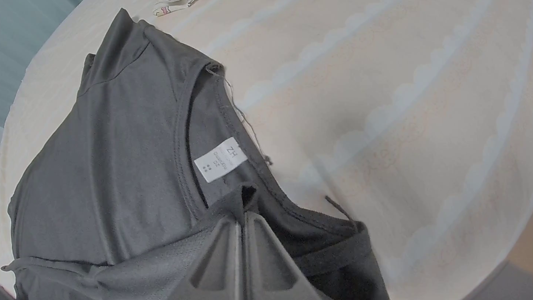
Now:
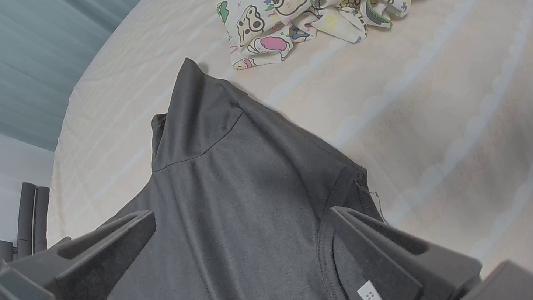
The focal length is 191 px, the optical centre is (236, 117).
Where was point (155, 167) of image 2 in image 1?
[79, 94]
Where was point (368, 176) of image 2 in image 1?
[226, 72]
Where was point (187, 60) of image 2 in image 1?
[122, 9]
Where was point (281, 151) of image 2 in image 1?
[163, 58]
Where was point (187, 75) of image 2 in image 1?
[118, 20]
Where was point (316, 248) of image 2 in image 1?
[174, 131]
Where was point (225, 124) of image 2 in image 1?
[135, 53]
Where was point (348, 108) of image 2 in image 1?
[223, 29]
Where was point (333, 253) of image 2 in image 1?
[186, 135]
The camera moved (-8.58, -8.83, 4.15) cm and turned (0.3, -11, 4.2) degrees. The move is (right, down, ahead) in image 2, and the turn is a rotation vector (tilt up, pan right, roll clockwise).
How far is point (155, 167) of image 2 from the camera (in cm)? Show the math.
In image 1: (79, 94)
Lens distortion: too large to triangulate
Depth by eye ≈ 25.4 cm
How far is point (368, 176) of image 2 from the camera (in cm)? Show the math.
In image 1: (226, 72)
Lens distortion: too large to triangulate
Depth by eye ≈ 13.3 cm
